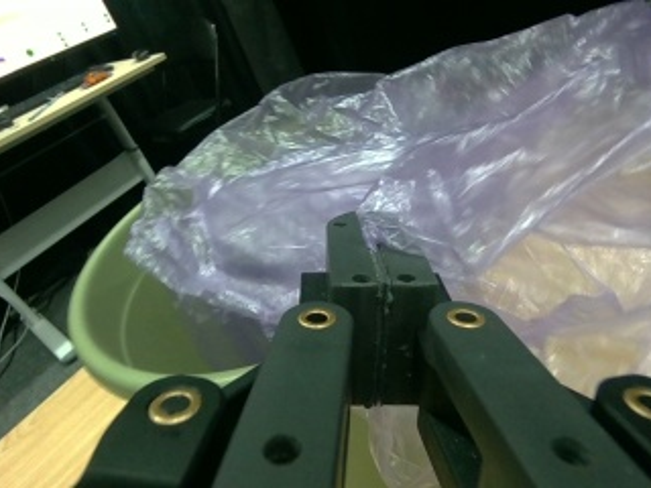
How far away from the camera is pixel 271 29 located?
1.404 m

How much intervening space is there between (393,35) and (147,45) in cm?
139.1

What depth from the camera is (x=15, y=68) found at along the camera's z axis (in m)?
1.632

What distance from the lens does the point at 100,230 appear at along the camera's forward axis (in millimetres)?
2138

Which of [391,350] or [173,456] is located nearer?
[173,456]

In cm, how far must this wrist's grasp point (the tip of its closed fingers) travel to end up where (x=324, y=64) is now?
142.1

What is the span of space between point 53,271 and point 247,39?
4.434 ft

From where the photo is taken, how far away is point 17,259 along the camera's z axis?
1692 mm

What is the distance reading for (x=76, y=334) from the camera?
19.3cm

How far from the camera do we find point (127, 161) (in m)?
2.035

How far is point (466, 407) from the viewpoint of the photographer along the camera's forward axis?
2.48 inches

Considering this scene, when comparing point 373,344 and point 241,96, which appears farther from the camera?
point 241,96

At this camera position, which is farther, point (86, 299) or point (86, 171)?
point (86, 171)

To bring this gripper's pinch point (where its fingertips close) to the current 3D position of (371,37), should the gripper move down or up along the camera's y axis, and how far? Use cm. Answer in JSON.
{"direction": "up", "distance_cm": 57.5}

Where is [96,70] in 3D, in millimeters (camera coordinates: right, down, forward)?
(-846, -643, 1629)

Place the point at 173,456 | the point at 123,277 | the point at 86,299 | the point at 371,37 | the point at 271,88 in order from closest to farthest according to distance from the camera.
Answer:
the point at 173,456 < the point at 86,299 < the point at 123,277 < the point at 371,37 < the point at 271,88

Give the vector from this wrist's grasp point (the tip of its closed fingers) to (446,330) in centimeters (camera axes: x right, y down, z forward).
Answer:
(0.9, 1.2, -3.8)

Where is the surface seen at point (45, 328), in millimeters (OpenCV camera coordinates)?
(-1085, 328, 1710)

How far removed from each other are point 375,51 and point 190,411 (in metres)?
1.322

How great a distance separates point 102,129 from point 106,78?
20.26 inches

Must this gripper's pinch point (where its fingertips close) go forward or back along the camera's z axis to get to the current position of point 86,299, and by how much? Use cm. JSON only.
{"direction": "forward", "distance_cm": 10.8}

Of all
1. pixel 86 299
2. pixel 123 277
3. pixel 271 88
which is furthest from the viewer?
pixel 271 88

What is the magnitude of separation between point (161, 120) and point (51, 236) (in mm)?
693

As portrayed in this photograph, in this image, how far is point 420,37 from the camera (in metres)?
1.116

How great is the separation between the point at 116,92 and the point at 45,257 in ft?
2.657

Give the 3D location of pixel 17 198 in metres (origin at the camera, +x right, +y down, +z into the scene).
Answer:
(-1.268, -0.188, 1.814)

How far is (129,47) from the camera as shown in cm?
198.8
